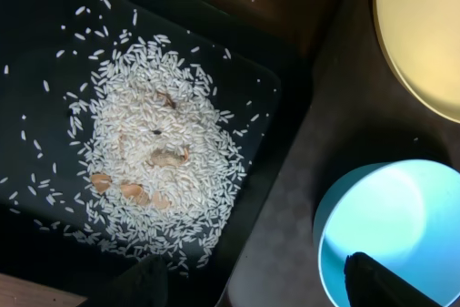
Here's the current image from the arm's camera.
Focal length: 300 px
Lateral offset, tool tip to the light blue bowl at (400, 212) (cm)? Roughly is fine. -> Right: 12 cm
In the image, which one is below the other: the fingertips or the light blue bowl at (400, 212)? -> The fingertips
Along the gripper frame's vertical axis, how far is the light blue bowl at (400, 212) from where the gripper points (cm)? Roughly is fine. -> Down: 7 cm
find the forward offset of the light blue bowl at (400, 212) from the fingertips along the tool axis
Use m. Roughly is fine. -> 0.13 m
